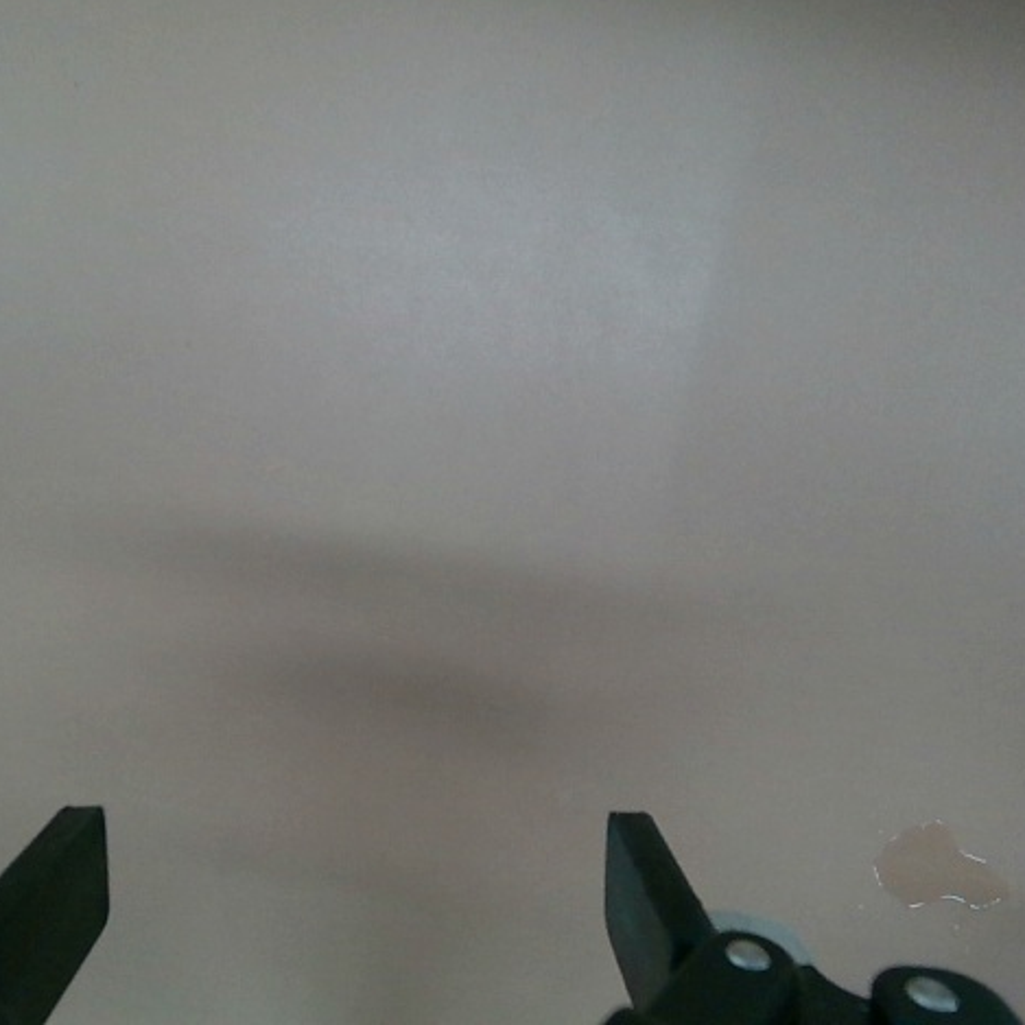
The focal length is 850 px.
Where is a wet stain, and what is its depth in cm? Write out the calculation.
Pixel: (936, 868)
Edges: (893, 839), (972, 908)
Span in pixels = sqrt((972 - 893)^2 + (908 - 839)^2) = 105 px
Actual span: about 7.3 cm
Distance from the camera = focal length * actual span / span in pixels = 850 * 7.3 / 105 = 59.1 cm
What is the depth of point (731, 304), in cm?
51.3
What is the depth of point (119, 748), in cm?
57.4
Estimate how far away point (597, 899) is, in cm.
57.3
